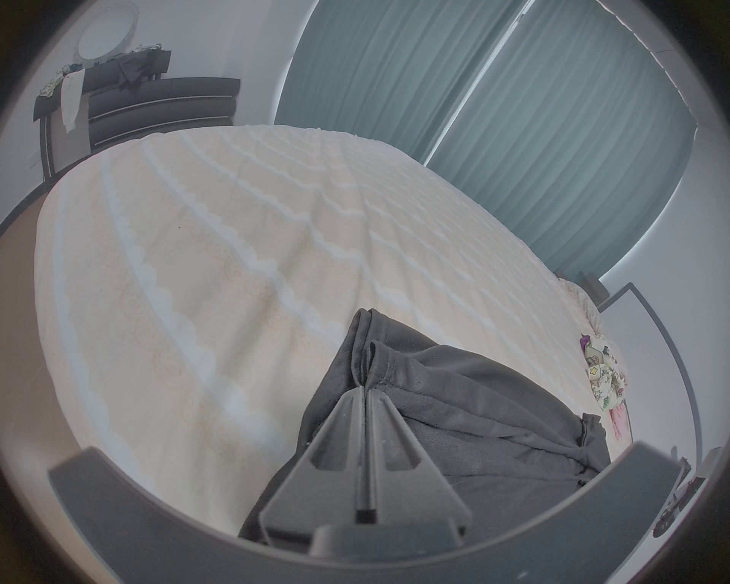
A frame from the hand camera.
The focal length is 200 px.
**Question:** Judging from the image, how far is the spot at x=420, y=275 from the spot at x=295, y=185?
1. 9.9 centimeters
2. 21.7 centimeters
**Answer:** 2

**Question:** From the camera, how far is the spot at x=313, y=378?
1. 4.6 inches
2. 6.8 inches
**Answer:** 1

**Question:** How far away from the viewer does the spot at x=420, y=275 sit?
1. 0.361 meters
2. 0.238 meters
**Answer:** 2

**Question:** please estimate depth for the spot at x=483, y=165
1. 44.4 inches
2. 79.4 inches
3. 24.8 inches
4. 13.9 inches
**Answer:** 1

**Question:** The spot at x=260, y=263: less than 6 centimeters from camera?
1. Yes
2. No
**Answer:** 2

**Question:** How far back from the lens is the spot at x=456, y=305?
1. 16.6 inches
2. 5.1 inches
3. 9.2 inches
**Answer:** 3

